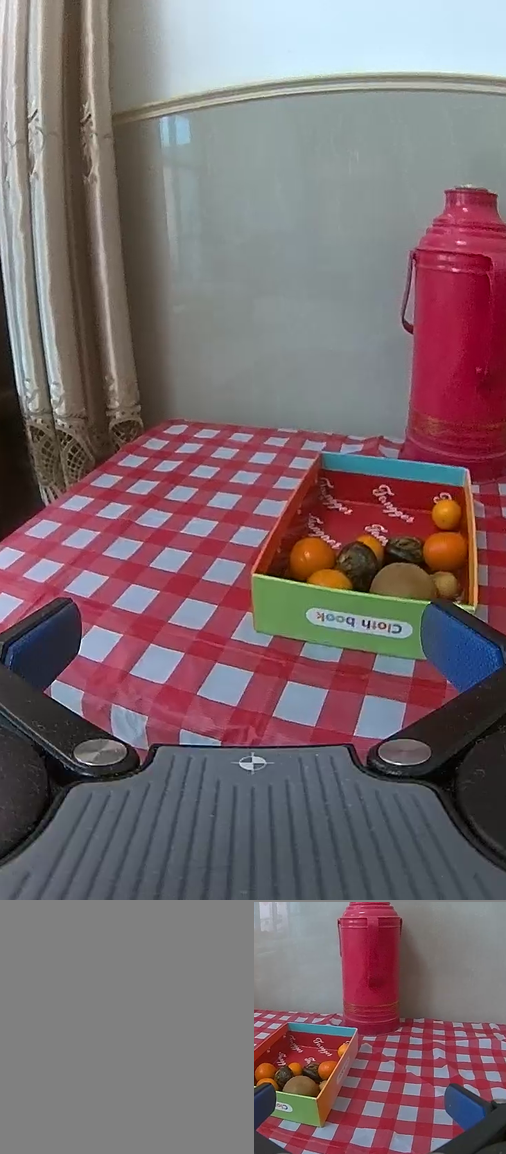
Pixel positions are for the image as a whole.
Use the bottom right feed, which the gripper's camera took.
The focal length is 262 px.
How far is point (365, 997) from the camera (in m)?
0.609
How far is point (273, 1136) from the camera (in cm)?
33.8
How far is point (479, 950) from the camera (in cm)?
64.0
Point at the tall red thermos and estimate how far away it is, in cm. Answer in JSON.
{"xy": [371, 961], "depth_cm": 55.6}
